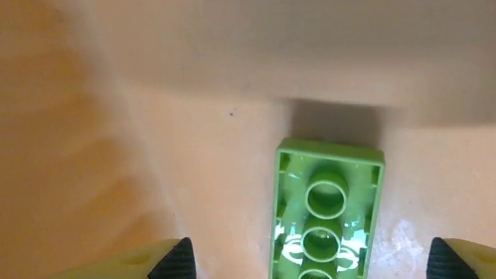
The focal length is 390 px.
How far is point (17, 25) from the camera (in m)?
0.112
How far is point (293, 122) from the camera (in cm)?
12.7
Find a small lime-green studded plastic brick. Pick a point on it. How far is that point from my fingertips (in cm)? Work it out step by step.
Where the fingertips would meet: at (311, 258), depth ≈ 9.3 cm
Small lime-green studded plastic brick: at (327, 183), depth ≈ 11.6 cm
Forward = object depth − fingertip depth = 11.6 − 9.3 = 2.3 cm
Right of the fingertips ≈ 0.5 cm
Down from the fingertips ≈ -1.4 cm
Total distance = √(forward² + right² + down²) = √(2.3² + 0.5² + (-1.4)²) = 2.7 cm
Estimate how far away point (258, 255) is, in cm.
14.5
